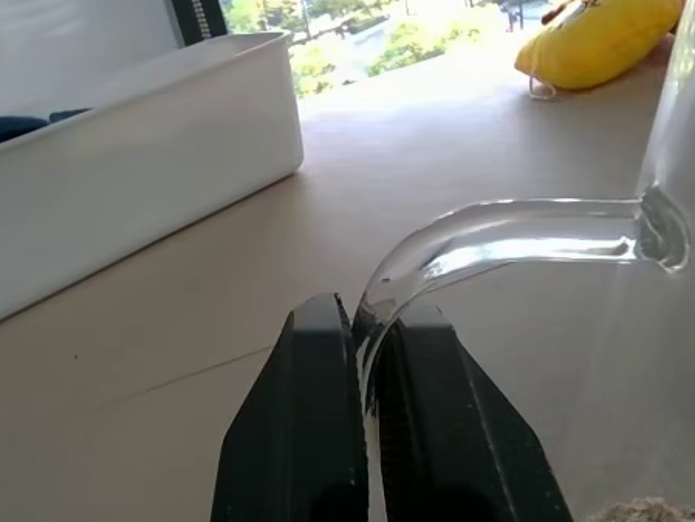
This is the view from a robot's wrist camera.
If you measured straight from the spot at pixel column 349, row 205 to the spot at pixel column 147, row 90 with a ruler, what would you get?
roughly 11.9 centimetres
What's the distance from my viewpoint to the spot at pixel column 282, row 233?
roughly 31.5 centimetres
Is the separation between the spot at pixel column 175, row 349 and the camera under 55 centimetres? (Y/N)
Y
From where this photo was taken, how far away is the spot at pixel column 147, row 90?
roughly 30.8 centimetres
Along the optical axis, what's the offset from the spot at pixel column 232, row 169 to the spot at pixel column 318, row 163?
roughly 5.4 centimetres
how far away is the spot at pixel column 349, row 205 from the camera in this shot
roughly 33.5 centimetres
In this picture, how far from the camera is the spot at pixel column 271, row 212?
roughly 34.4 centimetres
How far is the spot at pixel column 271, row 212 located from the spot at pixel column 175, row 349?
roughly 12.9 centimetres
